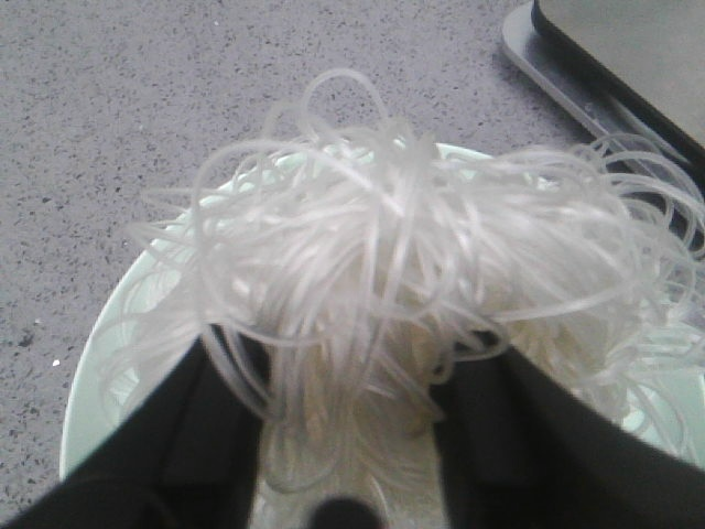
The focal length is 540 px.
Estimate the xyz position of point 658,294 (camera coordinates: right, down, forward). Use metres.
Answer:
(0.078, 0.014, 0.139)

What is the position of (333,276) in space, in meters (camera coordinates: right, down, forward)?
(-0.004, 0.007, 0.103)

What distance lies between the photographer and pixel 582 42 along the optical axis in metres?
0.198

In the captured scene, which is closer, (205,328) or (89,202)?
(205,328)

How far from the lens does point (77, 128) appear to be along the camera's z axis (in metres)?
0.255

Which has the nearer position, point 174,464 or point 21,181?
point 174,464

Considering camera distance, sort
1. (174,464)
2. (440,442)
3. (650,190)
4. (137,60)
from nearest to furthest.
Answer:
(174,464), (440,442), (650,190), (137,60)

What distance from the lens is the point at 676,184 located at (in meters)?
0.184

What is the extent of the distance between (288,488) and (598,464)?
0.061m

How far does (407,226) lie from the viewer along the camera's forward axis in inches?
4.07

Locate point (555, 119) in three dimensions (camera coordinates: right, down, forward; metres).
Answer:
(0.085, -0.050, 0.228)

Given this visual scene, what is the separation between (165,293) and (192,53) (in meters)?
0.147

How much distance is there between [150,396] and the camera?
0.089 metres

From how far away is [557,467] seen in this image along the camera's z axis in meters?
0.075

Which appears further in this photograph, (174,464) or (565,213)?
(565,213)

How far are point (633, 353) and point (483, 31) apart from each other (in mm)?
186

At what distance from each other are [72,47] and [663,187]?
0.287 metres

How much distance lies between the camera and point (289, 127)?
0.243m

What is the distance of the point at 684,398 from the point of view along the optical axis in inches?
5.88

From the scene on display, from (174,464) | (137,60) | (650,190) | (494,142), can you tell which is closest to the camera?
(174,464)

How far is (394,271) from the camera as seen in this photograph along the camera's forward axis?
0.333 feet

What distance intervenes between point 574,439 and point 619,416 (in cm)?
6.5

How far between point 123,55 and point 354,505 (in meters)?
0.270
